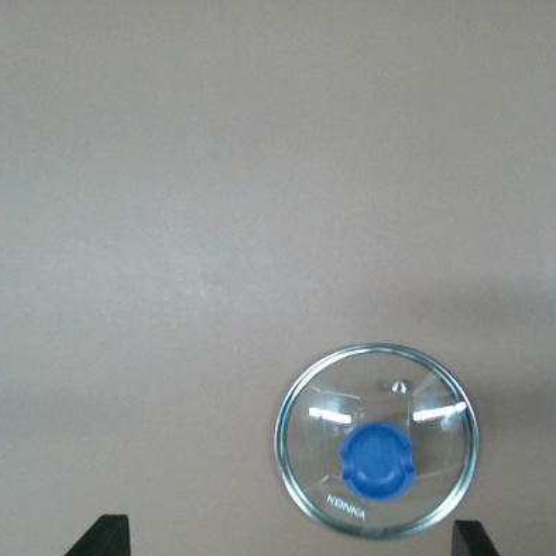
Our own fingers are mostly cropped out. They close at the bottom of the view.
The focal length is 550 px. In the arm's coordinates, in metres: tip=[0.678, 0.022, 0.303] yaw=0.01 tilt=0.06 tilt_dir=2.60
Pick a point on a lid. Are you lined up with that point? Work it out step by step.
Lid: at (376, 431)
Going straight down, the gripper lands at: (334, 397)
Error right in the image: about 0.034 m
Error up in the image: about -0.019 m
Image right, in the arm's axes = (cos(yaw), sin(yaw)) = (cos(0.01), sin(0.01)) = (1.000, 0.010)
Image up, in the arm's axes = (-sin(yaw), cos(yaw)) = (-0.010, 1.000)
Move = error right * image right + error up * image up = 0.034 * (1.000, 0.010) + (-0.019) * (-0.010, 1.000) = (0.034, -0.019) m
New position = tip + move = (0.678, 0.022) + (0.034, -0.019) = (0.712, 0.003) m
Distance to move = sqrt(0.034^2 + (-0.019)^2) = 0.039 m
Lined up (within 0.02 m)? 0.039 >= 0.02, so no
